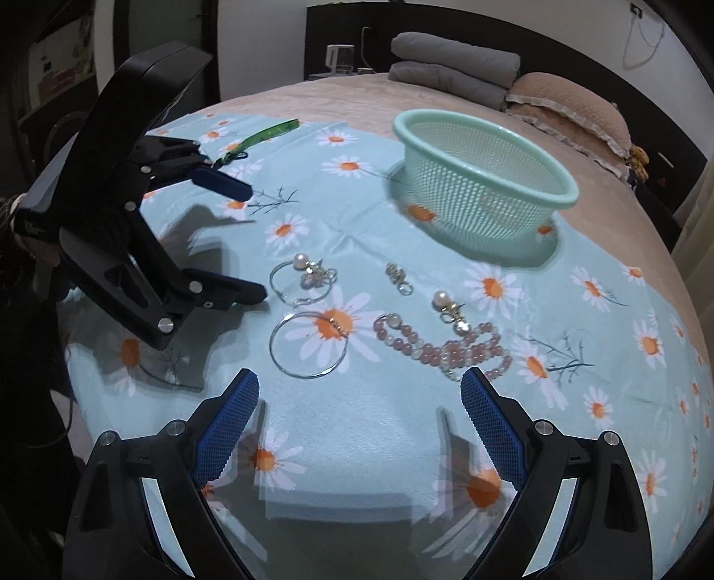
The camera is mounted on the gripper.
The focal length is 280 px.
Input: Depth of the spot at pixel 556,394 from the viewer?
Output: It's roughly 14.8 centimetres from the lens.
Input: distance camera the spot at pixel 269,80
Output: Somewhere near 154.9 centimetres.
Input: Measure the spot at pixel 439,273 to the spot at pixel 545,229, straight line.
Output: That's roughly 17.5 centimetres.
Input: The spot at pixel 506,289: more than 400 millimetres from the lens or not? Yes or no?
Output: no
